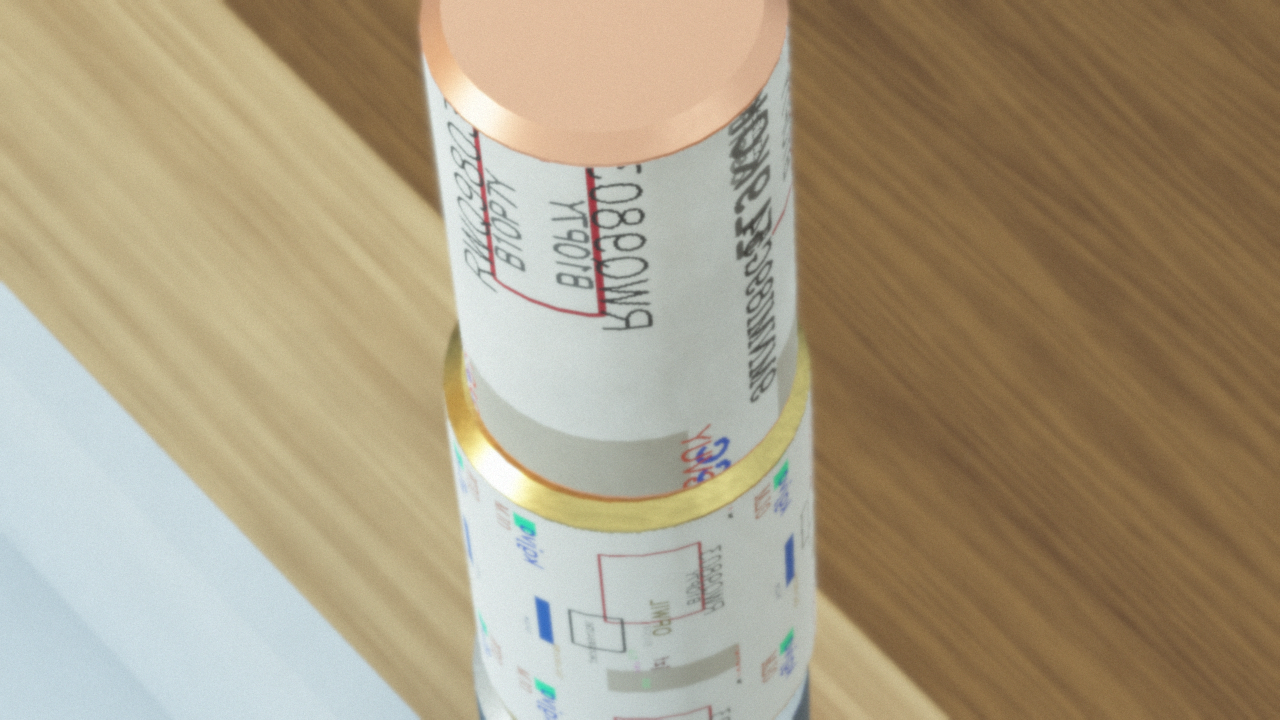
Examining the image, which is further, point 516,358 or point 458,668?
point 458,668

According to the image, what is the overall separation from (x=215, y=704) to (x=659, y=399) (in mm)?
285

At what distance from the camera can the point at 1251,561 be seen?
222.1 cm

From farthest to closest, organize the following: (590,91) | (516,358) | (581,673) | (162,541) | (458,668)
(458,668)
(162,541)
(581,673)
(516,358)
(590,91)

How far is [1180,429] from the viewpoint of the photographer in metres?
2.262

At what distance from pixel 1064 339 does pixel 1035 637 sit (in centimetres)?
16.8

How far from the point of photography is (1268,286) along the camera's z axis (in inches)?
90.70

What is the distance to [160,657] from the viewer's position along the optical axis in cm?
115.8

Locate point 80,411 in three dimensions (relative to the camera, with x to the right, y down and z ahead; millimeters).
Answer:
(-131, 12, 1099)

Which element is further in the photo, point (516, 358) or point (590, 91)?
point (516, 358)

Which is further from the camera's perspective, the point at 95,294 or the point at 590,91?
the point at 95,294

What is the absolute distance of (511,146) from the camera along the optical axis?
2.705ft

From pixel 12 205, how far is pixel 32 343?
0.175 m

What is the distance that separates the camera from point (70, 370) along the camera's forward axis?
3.627 feet

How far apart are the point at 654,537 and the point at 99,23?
43.4 centimetres

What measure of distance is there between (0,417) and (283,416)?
0.114 meters

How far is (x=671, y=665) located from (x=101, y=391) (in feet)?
0.641

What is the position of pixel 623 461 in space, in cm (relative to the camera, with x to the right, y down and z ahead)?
(-0.3, 2.0, 90.6)

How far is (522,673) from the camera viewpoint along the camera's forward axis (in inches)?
39.09

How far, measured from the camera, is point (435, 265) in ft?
4.140

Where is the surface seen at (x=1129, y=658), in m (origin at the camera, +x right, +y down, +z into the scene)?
(0.229, 0.140, 2.195)

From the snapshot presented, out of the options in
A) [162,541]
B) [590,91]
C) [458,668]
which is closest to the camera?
[590,91]

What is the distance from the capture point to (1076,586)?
2217 millimetres
